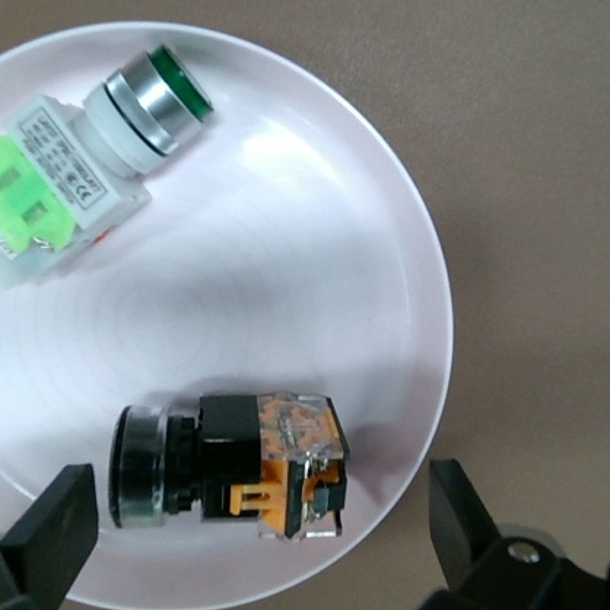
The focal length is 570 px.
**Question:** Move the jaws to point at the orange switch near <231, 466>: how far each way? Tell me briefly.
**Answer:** 0.3 in left and 0.2 in up.

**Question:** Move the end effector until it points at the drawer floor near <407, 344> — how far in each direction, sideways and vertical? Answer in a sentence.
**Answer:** I can't tell, because I don't see any drawer floor.

